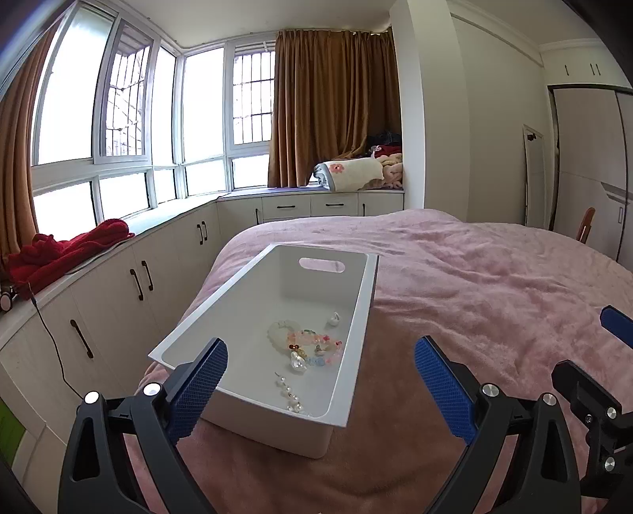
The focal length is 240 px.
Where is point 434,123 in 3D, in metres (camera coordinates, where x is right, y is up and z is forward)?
(0.750, 0.967, 1.224)

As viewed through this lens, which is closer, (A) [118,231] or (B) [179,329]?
(B) [179,329]

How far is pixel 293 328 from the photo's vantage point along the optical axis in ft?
1.211

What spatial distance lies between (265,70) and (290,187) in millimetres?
1470

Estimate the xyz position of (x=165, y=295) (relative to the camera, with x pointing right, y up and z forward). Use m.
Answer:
(-0.700, -0.101, 0.946)

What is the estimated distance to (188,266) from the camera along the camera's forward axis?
1210 millimetres

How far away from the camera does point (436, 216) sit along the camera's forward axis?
78.2 centimetres

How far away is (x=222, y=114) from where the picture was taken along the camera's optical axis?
6.231 feet

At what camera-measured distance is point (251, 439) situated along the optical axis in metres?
0.198

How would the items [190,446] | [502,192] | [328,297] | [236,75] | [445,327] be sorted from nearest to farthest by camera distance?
[190,446], [445,327], [328,297], [502,192], [236,75]

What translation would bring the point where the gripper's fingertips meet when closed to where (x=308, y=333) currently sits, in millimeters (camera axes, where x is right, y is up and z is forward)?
(-16, -55, 226)

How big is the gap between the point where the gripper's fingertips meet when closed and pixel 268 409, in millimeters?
72

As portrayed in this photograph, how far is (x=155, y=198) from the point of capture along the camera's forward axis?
65.03 inches

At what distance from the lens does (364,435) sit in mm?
206

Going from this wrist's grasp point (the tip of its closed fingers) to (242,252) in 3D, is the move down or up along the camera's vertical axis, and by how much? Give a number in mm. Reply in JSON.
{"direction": "up", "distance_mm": 92}

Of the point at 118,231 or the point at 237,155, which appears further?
the point at 237,155

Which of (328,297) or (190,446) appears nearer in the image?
(190,446)

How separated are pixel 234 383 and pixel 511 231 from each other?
1.227 meters

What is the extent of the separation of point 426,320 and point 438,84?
64.36 inches

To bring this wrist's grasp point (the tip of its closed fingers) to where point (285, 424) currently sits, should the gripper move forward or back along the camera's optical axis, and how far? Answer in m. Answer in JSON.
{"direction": "forward", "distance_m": 0.025}

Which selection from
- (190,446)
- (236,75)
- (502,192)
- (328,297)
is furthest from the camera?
(236,75)

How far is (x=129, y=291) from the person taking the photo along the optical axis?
0.681 metres

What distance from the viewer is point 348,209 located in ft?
5.776

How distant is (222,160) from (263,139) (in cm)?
47.1

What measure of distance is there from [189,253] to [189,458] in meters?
1.255

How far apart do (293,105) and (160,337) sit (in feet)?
6.654

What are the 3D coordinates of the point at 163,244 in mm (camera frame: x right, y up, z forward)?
(-710, 132, 946)
